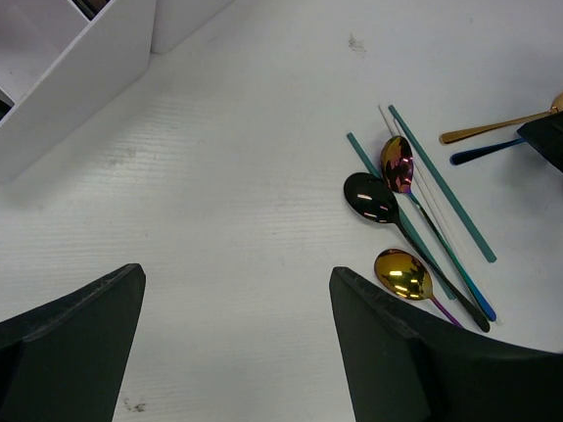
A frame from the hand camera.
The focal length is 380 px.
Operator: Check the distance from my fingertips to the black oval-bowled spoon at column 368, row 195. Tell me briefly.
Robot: The gap is 21.5 cm.
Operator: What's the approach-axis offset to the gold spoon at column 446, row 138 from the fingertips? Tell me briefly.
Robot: Roughly 22.2 cm ahead of the tips.
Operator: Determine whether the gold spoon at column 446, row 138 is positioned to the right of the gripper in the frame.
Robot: Yes
